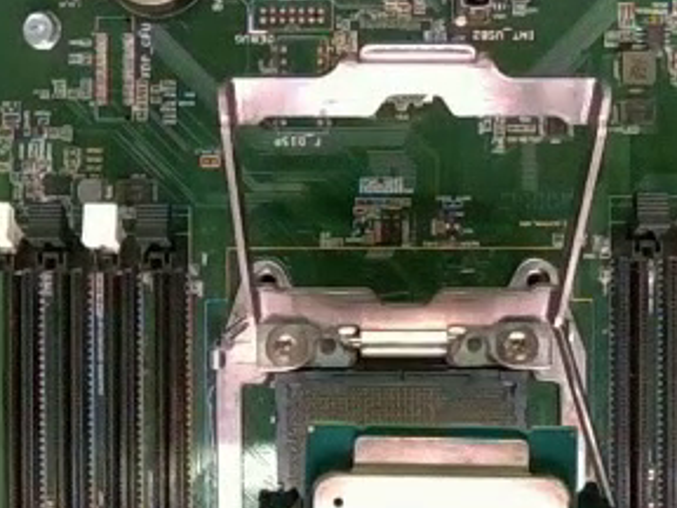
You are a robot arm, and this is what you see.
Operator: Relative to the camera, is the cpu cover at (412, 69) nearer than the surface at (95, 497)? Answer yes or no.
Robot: Yes
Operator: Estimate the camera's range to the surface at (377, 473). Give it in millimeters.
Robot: It's 148 mm away.
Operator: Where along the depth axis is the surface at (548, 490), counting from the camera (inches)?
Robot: Its depth is about 5.7 in.
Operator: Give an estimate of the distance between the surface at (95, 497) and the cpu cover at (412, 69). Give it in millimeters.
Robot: 114 mm or so.
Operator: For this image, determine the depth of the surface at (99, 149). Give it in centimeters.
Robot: Somewhere near 19.4 cm.
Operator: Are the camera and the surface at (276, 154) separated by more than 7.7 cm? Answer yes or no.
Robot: Yes
